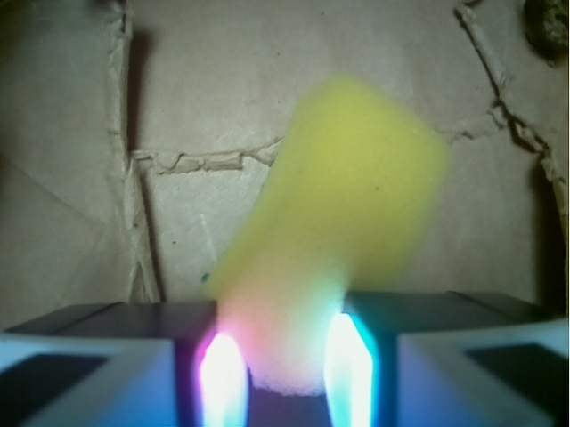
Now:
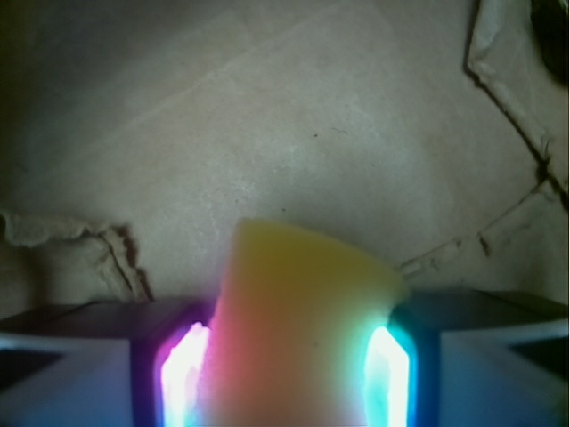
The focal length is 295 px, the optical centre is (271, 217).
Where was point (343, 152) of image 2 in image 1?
[339, 28]
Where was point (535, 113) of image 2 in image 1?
[504, 62]
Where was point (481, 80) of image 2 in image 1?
[463, 19]
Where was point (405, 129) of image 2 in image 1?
[393, 30]
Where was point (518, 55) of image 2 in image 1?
[503, 20]
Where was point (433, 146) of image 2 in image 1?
[410, 50]
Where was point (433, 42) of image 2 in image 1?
out of view
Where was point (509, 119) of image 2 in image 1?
[480, 56]
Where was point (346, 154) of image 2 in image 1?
[341, 30]
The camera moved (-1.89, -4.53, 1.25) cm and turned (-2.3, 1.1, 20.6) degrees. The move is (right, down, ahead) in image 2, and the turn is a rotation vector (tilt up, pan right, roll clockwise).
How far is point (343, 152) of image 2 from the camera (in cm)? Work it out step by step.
Same point in image 1: (339, 28)
Lens distortion: too large to triangulate
Estimated depth ≈ 6.6 cm
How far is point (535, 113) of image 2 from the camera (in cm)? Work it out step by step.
Same point in image 1: (504, 62)
Lens distortion: too large to triangulate
Estimated depth ≈ 6.7 cm
